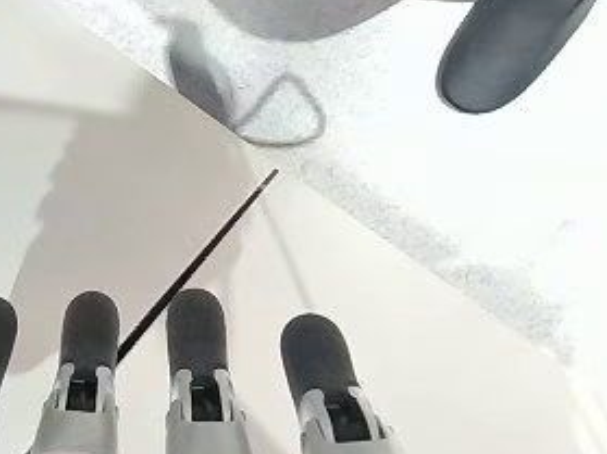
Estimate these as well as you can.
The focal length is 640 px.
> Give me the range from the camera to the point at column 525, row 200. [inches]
23.4
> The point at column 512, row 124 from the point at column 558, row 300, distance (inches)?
5.7
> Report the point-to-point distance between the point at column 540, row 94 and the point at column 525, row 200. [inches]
3.1
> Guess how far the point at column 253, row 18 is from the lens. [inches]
22.5
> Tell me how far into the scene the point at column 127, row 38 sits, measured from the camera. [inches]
22.8
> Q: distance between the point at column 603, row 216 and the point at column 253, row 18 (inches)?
12.1
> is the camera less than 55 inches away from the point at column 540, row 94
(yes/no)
Yes
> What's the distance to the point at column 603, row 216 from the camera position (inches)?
23.3
